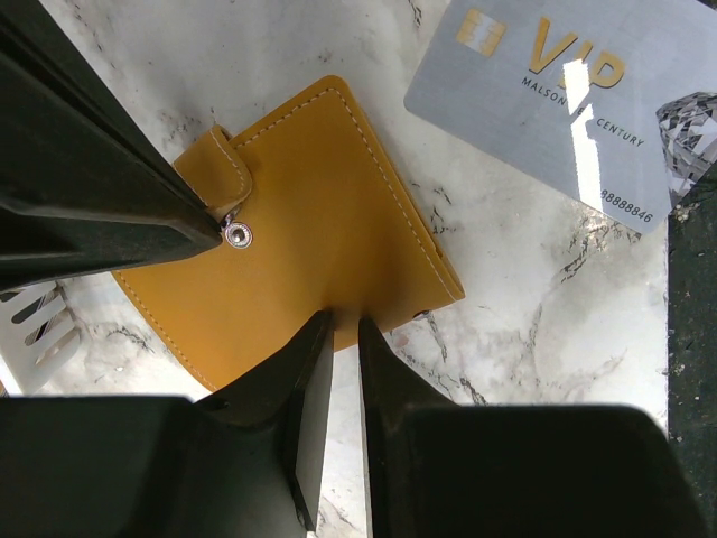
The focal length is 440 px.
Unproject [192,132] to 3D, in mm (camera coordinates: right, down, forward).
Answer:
(-55, -46, 143)

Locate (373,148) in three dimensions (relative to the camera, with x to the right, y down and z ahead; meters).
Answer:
(0.003, -0.035, 0.123)

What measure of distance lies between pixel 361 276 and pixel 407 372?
2.04 inches

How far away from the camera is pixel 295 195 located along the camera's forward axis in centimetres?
13.1

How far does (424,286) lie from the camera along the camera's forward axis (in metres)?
0.14

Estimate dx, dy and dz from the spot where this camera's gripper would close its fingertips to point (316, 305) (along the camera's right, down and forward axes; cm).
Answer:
(-0.9, -0.8, -0.2)

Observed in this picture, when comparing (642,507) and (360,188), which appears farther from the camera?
(360,188)

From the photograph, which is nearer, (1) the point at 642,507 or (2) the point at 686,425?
(1) the point at 642,507

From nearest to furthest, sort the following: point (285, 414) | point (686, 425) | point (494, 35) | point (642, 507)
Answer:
point (642, 507), point (285, 414), point (494, 35), point (686, 425)

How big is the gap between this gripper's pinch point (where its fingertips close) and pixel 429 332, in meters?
0.03

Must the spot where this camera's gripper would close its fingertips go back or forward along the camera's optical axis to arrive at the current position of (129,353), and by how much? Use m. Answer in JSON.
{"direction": "forward", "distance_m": 0.042}

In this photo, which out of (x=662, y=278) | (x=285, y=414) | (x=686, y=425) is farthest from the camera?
(x=686, y=425)

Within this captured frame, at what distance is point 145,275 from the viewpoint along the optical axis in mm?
149

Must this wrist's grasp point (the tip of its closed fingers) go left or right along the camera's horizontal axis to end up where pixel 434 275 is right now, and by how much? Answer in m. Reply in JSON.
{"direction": "right", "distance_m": 0.029}

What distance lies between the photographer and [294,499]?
74mm

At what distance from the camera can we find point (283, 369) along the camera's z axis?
0.10 metres

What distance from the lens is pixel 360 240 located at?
13.5 centimetres

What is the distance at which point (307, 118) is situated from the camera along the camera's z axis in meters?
0.12

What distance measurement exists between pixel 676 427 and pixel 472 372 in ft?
0.31

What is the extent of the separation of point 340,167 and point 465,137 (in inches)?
1.52

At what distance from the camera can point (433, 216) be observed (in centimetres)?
14.3

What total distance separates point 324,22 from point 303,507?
0.12 m

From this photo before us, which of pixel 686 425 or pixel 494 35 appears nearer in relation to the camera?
pixel 494 35

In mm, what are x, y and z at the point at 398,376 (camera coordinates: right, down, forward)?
(8, 21, 92)

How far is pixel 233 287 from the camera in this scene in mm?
147

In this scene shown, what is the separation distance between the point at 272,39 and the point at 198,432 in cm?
12.0
